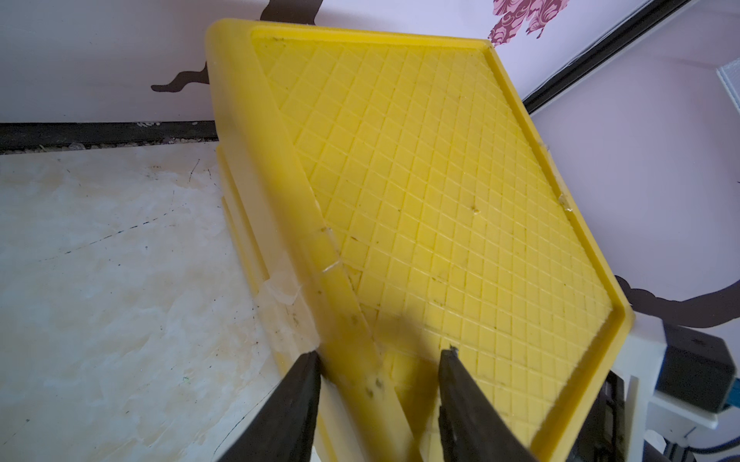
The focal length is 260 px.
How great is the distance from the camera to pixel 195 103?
0.289m

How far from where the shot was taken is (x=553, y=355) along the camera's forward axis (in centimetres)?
13.5

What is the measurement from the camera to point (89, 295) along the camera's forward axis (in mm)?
211

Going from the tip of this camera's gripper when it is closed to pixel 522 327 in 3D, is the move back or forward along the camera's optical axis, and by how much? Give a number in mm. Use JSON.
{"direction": "forward", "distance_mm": 34}

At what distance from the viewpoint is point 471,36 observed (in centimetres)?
38.8

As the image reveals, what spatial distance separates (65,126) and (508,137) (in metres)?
0.390

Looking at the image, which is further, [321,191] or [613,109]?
[613,109]

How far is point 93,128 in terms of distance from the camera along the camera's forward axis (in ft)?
0.829

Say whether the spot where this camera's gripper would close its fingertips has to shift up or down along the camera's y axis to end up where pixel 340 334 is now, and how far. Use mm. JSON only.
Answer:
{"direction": "up", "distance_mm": 18}

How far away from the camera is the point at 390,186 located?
11.7 cm

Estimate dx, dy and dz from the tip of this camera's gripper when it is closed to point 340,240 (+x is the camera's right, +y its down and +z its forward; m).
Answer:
(-0.012, -0.044, 0.003)

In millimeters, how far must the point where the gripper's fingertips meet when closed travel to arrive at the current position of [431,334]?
27

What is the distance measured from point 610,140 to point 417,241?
0.715 meters

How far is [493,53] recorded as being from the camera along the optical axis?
201mm

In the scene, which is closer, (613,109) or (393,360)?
(393,360)

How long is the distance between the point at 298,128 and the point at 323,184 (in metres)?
0.024

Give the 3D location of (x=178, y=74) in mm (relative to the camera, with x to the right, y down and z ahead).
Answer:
(-194, -137, 258)

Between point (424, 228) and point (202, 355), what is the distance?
23.9cm

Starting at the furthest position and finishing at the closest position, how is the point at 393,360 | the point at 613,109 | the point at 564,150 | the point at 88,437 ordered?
the point at 564,150
the point at 613,109
the point at 88,437
the point at 393,360

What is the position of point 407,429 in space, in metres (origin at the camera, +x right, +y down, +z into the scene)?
(0.010, 0.058, 0.077)

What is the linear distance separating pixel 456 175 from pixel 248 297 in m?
0.231

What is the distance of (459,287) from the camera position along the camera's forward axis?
0.386ft

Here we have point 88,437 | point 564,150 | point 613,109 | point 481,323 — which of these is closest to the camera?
point 481,323

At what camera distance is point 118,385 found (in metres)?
0.205

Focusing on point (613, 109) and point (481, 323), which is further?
point (613, 109)

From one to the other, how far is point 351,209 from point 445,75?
11.9 cm

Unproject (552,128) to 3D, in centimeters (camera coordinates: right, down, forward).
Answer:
(46.0, -22.5, 66.5)
